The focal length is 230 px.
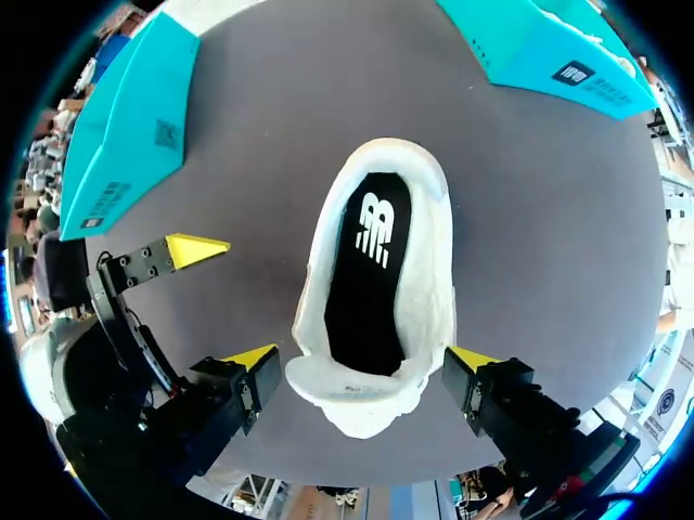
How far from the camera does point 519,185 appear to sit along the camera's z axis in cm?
19.8

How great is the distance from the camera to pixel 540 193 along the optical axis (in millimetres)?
196

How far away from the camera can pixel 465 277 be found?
222mm

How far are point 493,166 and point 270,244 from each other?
25.5cm

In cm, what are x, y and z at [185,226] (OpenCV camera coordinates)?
(-23.5, -5.3, 23.5)

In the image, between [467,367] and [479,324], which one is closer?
[467,367]

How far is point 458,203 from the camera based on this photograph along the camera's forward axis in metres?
0.209

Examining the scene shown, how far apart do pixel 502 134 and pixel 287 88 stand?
25.2 centimetres

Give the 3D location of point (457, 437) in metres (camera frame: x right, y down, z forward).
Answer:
(0.151, 0.271, 0.264)

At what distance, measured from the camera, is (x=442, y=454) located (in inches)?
10.78

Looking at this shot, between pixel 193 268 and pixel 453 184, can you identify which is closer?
pixel 453 184

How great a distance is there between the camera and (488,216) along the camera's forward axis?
0.683ft

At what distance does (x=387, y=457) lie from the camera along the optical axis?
28.0cm

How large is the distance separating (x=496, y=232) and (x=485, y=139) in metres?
0.103

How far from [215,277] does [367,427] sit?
0.808 ft

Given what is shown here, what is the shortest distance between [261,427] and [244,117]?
45.9 cm

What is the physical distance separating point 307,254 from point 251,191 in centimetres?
9.7

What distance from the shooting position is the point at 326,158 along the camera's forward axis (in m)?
0.210

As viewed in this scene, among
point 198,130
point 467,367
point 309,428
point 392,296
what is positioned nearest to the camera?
point 467,367

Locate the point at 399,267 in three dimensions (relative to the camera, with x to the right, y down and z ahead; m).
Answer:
(0.030, 0.000, 0.184)

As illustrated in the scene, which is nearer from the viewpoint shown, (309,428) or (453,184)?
(453,184)

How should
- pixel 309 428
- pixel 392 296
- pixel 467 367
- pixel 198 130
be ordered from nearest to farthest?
pixel 467 367 < pixel 392 296 < pixel 198 130 < pixel 309 428

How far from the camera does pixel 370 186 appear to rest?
170 millimetres
